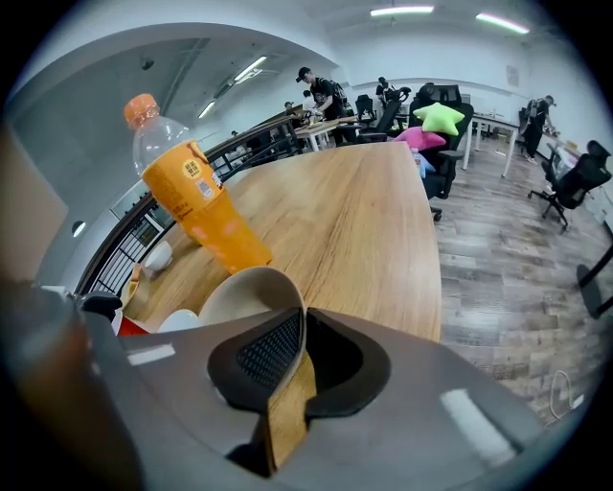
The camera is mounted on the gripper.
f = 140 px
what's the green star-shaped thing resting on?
a pink cushion and a black chair

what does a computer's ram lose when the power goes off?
the data stored in it

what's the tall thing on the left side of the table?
a plastic bottle of orange drink

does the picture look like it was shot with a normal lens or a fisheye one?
it looks like a fisheye lens, with curved lines and dark corners.

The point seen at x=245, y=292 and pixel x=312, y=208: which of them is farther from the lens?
pixel x=312, y=208

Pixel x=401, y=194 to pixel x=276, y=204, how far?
271 mm

